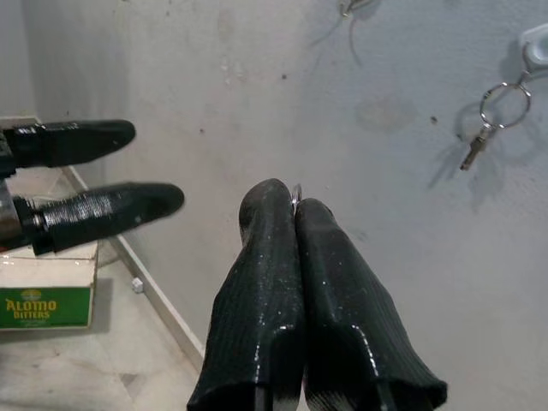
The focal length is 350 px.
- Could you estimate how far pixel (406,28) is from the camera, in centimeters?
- 39.6 cm
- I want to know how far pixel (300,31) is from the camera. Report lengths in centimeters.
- 50.4 cm
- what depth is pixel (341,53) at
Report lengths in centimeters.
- 46.5 cm
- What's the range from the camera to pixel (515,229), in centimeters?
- 35.9 cm
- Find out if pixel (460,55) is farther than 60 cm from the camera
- No
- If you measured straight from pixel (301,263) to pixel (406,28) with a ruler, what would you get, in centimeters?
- 41.5 cm
